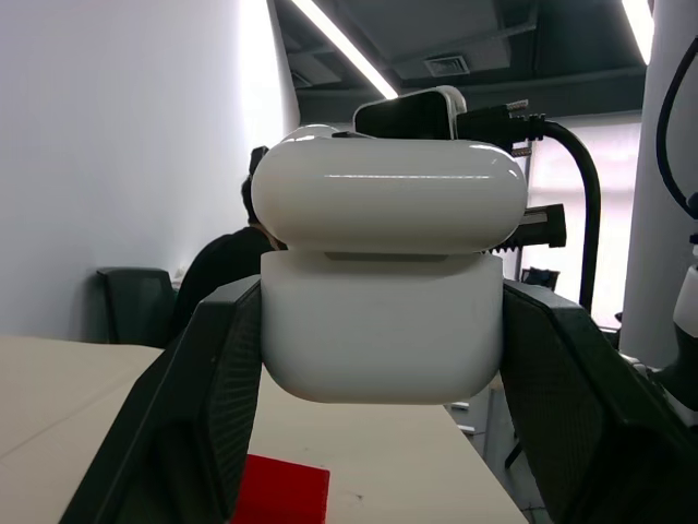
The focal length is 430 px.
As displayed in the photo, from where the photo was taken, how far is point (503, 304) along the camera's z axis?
8.8cm

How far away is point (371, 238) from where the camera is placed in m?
0.08

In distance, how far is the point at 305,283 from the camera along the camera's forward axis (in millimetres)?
85

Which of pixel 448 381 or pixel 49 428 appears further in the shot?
pixel 49 428

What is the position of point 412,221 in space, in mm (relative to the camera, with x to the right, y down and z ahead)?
(11, -7, 76)

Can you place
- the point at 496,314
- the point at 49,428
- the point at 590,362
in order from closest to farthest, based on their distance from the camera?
1. the point at 590,362
2. the point at 496,314
3. the point at 49,428

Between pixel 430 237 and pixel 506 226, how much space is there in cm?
1.3

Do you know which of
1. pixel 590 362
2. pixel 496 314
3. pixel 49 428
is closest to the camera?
pixel 590 362

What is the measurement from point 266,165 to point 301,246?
16 mm

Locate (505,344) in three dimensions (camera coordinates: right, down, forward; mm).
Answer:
(32, 17, 87)

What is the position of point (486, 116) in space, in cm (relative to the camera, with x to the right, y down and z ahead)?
(5.6, -6.0, 17.5)

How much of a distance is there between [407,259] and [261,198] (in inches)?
1.21

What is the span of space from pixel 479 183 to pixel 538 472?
5.1cm

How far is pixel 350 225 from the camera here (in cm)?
7.7

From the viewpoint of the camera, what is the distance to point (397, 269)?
0.281 feet

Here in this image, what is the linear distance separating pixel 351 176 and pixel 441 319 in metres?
0.03

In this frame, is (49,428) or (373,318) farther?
(49,428)

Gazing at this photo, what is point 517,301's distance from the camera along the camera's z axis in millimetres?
83

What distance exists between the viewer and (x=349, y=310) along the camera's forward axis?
0.278 ft

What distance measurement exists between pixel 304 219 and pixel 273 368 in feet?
0.10

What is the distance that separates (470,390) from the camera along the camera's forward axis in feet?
0.27

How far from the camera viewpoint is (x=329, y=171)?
7.5cm

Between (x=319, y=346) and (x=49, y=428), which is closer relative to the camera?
(x=319, y=346)
